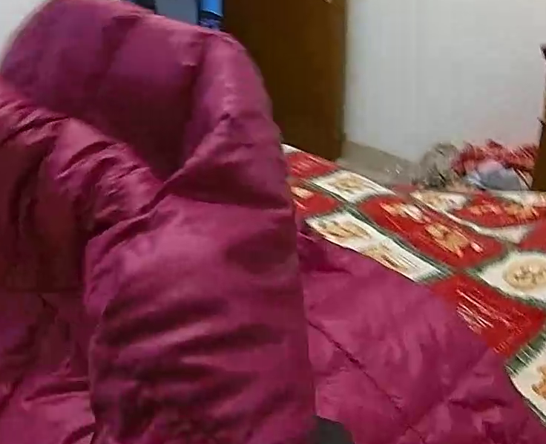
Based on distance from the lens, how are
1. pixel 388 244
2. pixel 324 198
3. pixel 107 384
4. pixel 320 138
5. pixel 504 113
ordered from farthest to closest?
pixel 320 138 > pixel 504 113 > pixel 324 198 > pixel 388 244 > pixel 107 384

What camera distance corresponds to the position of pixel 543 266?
35.1 cm

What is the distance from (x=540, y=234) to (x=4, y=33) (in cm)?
205.3

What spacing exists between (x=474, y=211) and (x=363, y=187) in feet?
0.414

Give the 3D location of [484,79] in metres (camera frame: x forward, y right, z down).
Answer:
(1.587, 0.823, -0.557)

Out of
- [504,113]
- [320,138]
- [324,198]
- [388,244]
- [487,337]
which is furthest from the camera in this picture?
[320,138]

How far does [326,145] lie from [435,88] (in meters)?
0.680

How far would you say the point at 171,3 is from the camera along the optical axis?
11.465ft

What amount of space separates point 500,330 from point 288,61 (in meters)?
2.201

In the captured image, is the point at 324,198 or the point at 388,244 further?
the point at 324,198

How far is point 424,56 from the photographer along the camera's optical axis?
176.7 centimetres

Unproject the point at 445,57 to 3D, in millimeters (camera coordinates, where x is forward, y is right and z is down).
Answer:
(1690, 708, -670)

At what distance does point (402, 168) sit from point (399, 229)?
1662mm

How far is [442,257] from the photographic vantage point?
14.32 inches

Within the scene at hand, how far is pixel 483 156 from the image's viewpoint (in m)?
1.560

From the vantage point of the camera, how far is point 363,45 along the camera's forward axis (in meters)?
1.993

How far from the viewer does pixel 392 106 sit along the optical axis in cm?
198.0

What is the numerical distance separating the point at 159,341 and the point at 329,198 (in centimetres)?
40.4

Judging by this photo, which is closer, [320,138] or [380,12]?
[380,12]

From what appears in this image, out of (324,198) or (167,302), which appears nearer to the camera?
(167,302)

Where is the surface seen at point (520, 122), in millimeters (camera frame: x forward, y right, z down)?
(1515, 931, -386)

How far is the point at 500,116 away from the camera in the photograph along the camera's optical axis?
5.182 feet

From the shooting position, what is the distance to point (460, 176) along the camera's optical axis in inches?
63.15
